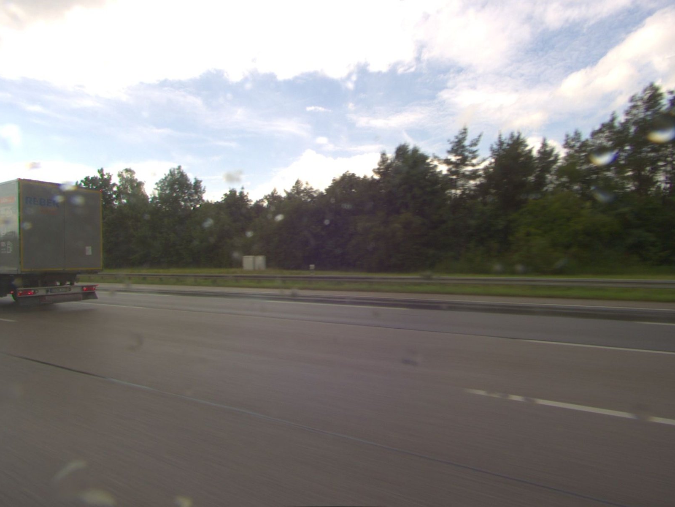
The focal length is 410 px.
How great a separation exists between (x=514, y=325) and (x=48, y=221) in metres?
13.3

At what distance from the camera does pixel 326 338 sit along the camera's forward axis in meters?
8.13

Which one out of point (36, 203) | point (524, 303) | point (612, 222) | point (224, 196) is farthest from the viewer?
point (224, 196)

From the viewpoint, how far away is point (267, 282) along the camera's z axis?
30.5 meters

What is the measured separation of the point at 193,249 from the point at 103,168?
102 feet

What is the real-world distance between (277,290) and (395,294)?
6.64 meters

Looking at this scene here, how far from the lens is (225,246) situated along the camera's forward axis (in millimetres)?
43743

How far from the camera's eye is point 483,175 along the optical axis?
3878 centimetres

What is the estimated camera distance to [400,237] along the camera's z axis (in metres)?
31.3

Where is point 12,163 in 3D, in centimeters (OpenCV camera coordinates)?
(-829, -220, 1052)

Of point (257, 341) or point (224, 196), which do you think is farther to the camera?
point (224, 196)

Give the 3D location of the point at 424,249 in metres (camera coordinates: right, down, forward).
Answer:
(6.69, -0.29, 32.01)

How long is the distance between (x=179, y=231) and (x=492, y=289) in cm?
3801

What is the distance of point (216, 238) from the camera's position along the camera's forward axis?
4350 cm

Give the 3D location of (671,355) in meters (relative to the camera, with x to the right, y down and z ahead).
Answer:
(5.37, 1.57, 6.68)

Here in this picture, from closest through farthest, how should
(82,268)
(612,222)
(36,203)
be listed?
(36,203) → (82,268) → (612,222)

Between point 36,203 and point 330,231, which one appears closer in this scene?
point 36,203

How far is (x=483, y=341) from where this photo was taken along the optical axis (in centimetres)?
780

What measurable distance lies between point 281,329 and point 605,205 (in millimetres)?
31861

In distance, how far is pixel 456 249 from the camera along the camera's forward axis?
34.6m

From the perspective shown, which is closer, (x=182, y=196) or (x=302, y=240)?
(x=302, y=240)

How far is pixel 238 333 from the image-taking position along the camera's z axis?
29.0 feet

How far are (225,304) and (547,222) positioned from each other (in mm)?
27162
